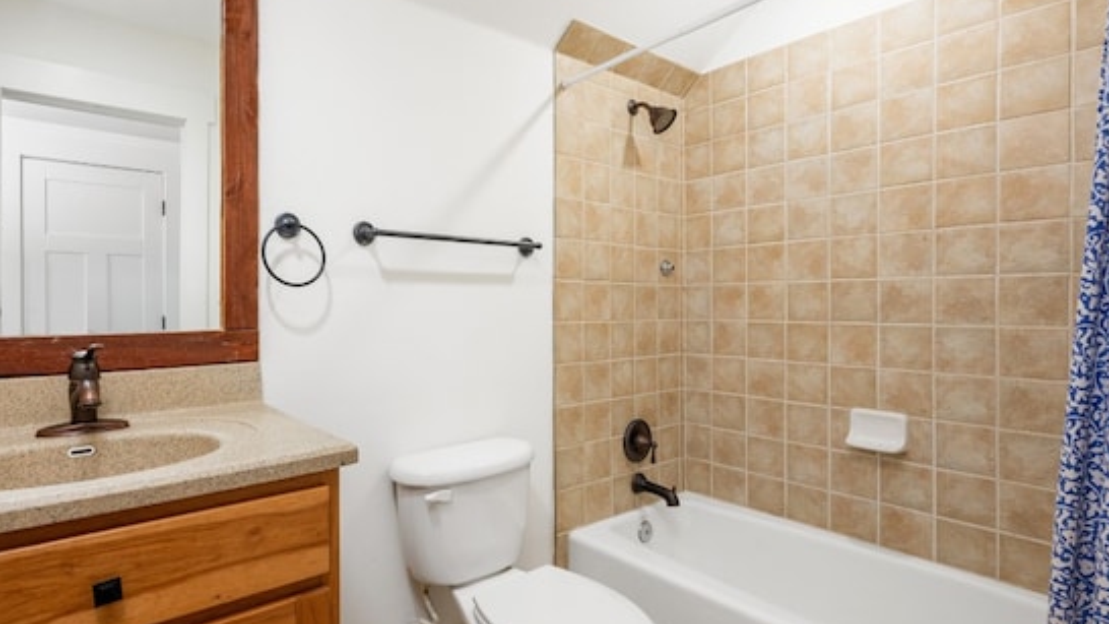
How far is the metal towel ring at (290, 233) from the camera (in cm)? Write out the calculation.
Edge pixels: (291, 212), (291, 288)
Physical size ≈ 19.7 cm
Size in the image = 288 - 212 = 76 px
Focal length ≈ 560 px
Depth = focal length · physical size / size in the image = 560 · 19.7 / 76 = 145.2 cm
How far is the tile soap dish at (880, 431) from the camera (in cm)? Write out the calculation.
Edge pixels: (847, 431), (908, 431)
Physical size ≈ 20.3 cm
Size in the image = 908 - 847 = 61 px
Depth = focal length · physical size / size in the image = 560 · 20.3 / 61 = 186.4 cm
